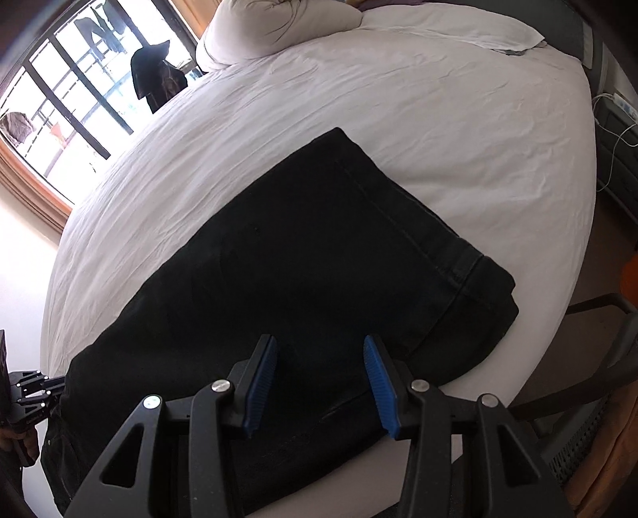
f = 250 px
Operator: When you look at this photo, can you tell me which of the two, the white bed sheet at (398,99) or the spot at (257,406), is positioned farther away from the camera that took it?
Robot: the white bed sheet at (398,99)
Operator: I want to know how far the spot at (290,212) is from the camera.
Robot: about 16.4 centimeters
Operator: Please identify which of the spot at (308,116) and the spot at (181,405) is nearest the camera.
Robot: the spot at (181,405)
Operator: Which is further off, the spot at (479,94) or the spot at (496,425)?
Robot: the spot at (479,94)
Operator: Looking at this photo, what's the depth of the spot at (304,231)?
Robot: about 15.8 centimeters
